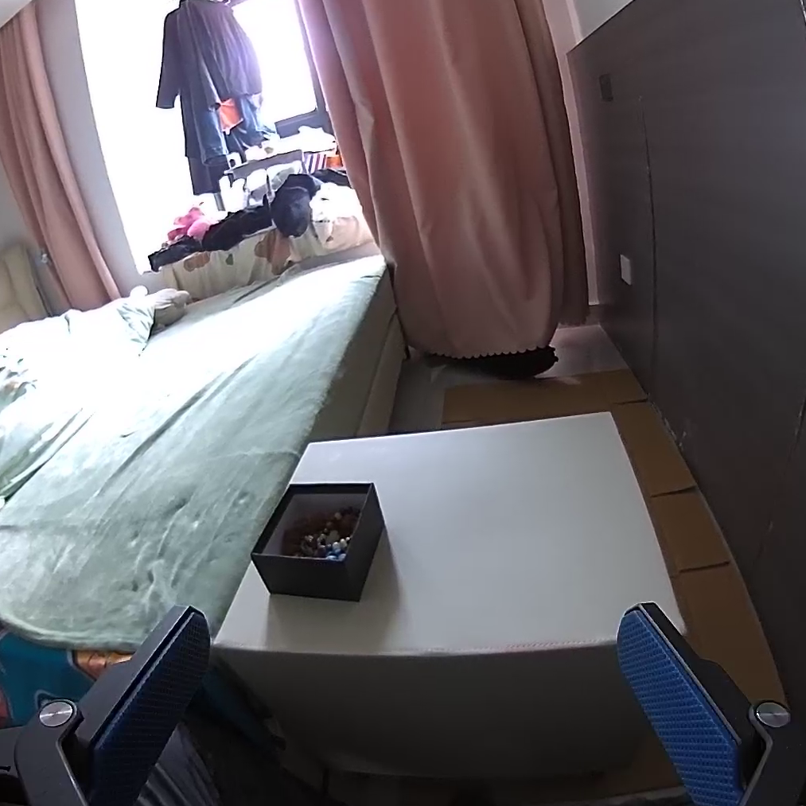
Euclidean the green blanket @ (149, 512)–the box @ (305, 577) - 357 mm
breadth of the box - 123 mm
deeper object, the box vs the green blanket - the green blanket
